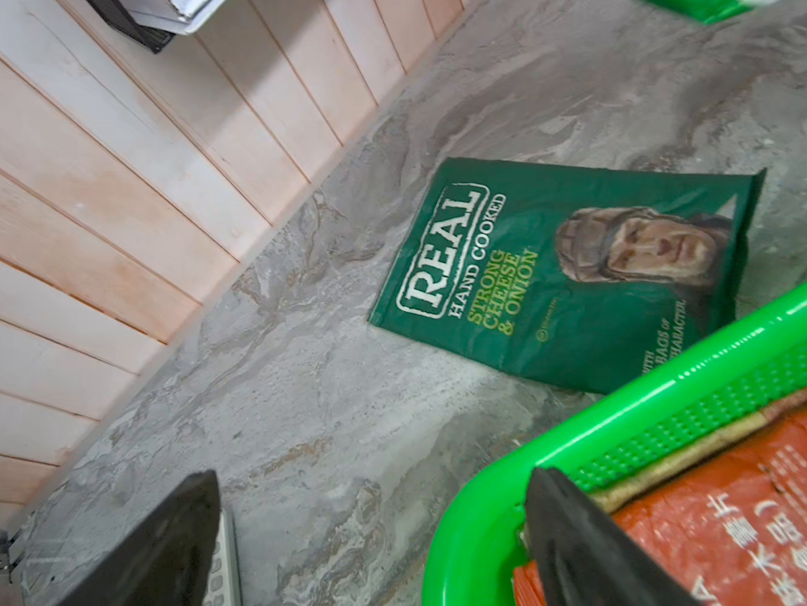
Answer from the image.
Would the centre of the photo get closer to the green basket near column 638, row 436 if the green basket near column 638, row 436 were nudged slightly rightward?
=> No
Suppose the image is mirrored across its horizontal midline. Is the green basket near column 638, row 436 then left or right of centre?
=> Right
